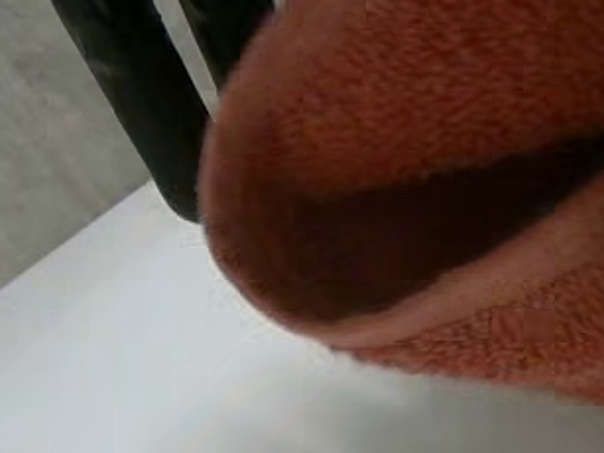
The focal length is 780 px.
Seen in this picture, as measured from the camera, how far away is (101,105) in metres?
0.613

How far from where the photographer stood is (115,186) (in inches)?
24.42

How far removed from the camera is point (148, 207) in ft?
1.786

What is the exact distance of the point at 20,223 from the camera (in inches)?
23.24

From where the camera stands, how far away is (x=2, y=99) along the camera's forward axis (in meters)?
0.581

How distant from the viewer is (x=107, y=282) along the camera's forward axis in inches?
17.30

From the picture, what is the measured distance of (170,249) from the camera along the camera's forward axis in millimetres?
429

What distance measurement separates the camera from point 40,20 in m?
0.590

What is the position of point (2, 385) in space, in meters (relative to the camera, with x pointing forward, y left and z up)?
(0.389, 0.139, -0.075)

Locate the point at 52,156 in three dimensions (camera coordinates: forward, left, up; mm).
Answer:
(598, 178, 50)

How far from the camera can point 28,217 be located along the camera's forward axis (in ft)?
1.946

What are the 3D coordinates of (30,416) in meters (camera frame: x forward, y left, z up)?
(0.334, 0.109, -0.078)
